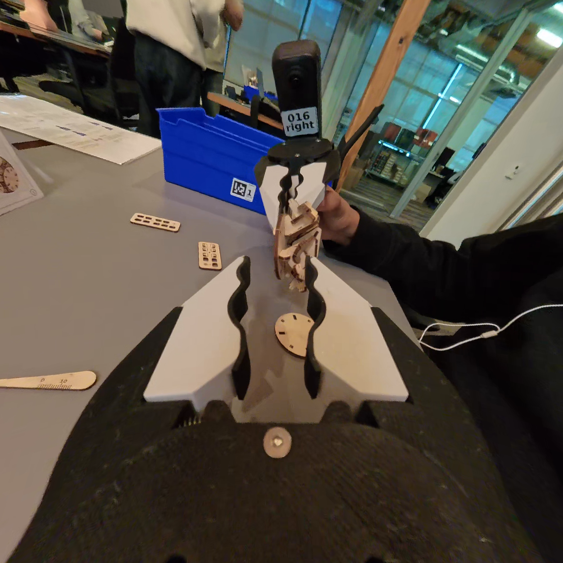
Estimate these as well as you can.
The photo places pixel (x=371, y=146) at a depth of four hundred sixty centimetres.
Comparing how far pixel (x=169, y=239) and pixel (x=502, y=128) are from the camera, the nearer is pixel (x=169, y=239).
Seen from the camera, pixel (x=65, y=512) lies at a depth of four centimetres.
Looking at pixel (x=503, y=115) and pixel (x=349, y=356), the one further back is pixel (x=503, y=115).
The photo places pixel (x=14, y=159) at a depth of twenty-four centimetres.
